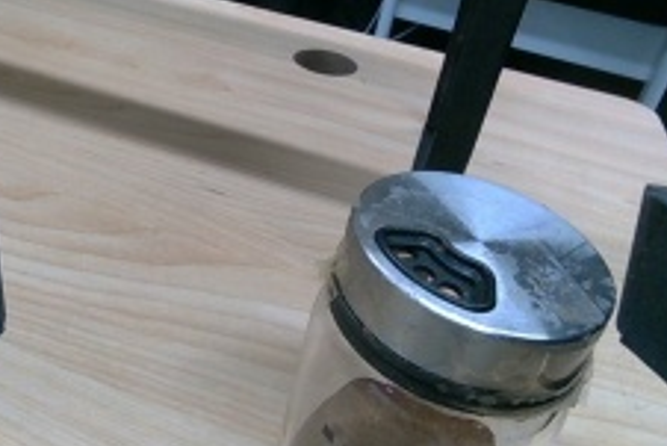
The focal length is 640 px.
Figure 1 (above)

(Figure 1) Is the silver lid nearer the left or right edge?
right

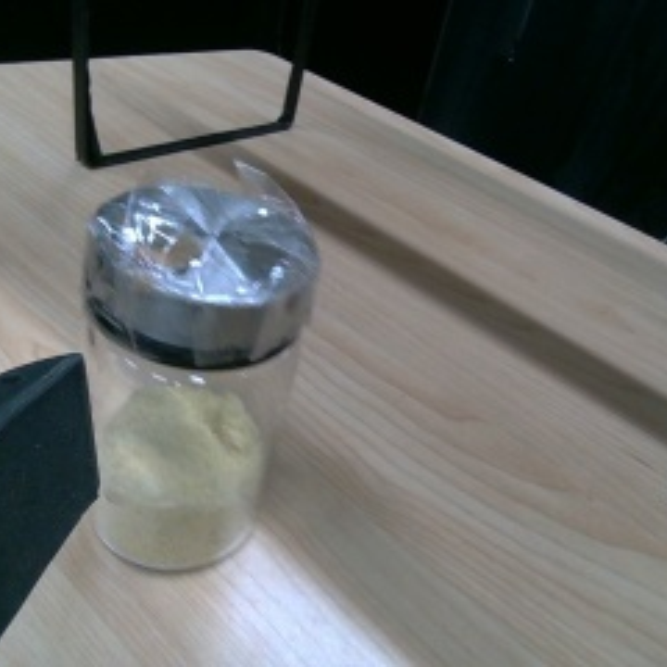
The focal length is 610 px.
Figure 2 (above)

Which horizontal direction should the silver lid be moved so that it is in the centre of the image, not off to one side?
right

